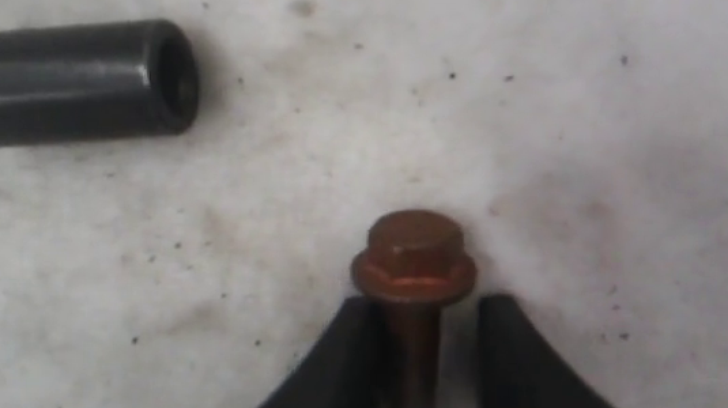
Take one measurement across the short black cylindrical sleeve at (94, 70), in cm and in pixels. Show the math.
Actual size ~ 1.6 cm
Edge pixels: (91, 25), (99, 139)
Apparent size = sqrt((99 - 91)**2 + (139 - 25)**2) = 114 px
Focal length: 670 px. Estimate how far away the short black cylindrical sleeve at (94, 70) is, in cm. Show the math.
Depth = focal length * actual size / apparent size = 670 * 1.6 / 114 = 9.4 cm
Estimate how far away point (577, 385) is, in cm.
8.6
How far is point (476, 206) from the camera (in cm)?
11.2
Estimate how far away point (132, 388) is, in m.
0.121
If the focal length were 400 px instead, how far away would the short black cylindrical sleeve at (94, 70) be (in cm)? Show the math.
Depth = focal length * actual size / apparent size = 400 * 1.6 / 114 = 5.6 cm
